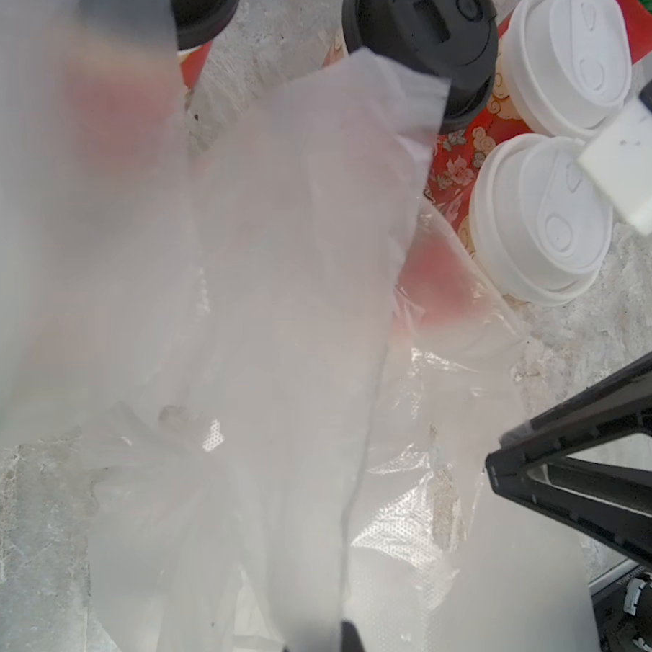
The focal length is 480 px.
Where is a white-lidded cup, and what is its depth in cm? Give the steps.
Location: (540, 215)
Edges: (470, 212), (612, 228)
Apparent span = √((612 − 470)² + (228 − 212)²) = 143 px
True span ≈ 7.5 cm
Distance = focal length × true span ÷ apparent span = 480 × 7.5 ÷ 143 = 25.2 cm
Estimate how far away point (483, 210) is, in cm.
26.2
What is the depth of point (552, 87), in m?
0.28
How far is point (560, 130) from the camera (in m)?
0.29
